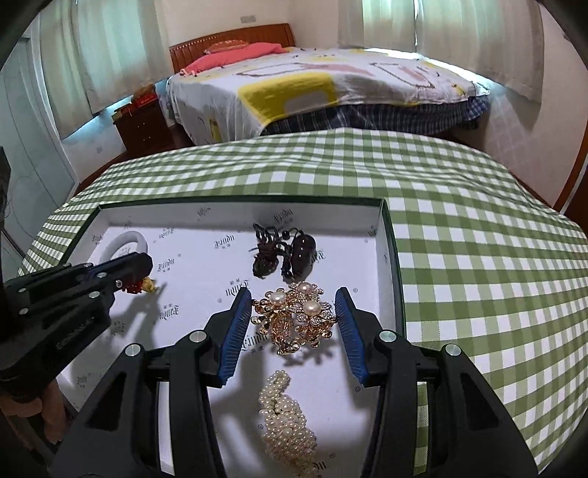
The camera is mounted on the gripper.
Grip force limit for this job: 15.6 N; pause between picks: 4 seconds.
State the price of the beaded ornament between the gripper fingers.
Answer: The photo doesn't show what the ornament costs, so I can't tell.
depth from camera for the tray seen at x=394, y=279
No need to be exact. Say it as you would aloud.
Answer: Twelve centimetres.
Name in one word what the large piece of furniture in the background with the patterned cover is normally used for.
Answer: Sleeping
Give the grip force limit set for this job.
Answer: 15.6 N
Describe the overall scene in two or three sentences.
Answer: A white tray with a dark rim sits on a green and white checkered tablecloth, holding a few pieces of jewelry or hair accessories. Black gripper fingers reach in from the bottom around a beaded ornament, and another black gripper comes in from the left. A bed with a patterned cover and windows with pale curtains are in the background.
